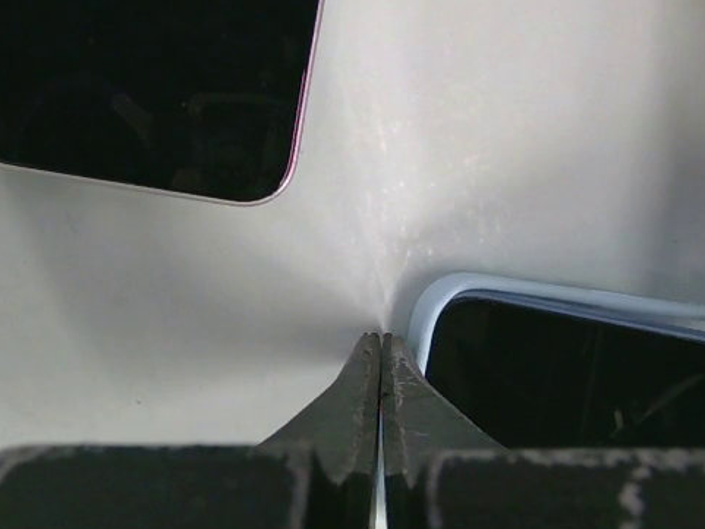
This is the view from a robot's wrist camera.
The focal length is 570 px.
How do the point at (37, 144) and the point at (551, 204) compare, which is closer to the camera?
The point at (37, 144).

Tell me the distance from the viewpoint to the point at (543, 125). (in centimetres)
15 cm.

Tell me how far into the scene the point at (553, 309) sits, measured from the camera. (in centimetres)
15 cm.

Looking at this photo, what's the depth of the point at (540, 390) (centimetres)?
15 cm.

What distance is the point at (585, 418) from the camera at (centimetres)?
16 cm.

